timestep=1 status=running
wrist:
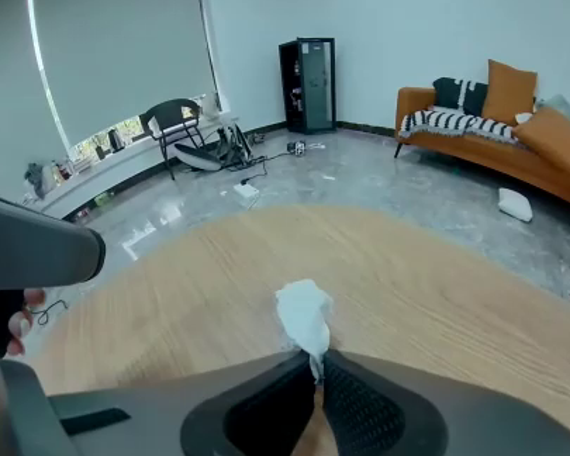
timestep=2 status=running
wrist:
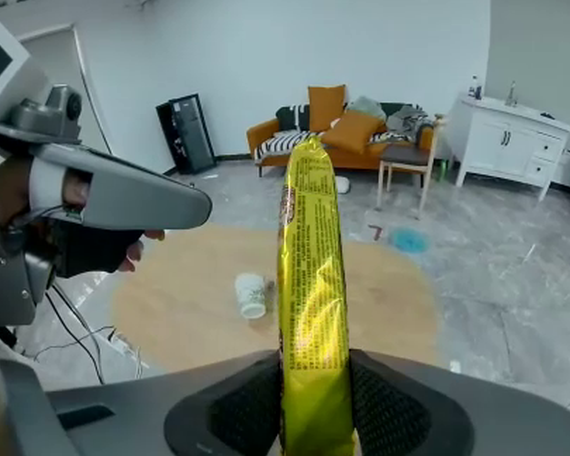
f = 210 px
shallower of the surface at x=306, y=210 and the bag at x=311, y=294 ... the bag at x=311, y=294
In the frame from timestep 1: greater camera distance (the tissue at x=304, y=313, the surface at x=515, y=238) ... the surface at x=515, y=238
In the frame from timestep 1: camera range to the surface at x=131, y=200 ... 171.6 cm
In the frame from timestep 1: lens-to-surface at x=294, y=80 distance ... 220.9 cm
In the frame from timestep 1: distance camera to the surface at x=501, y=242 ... 64.0 cm
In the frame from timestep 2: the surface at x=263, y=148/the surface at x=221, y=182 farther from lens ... the surface at x=221, y=182
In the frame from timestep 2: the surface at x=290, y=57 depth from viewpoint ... 197.0 cm
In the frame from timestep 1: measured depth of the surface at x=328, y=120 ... 229.1 cm
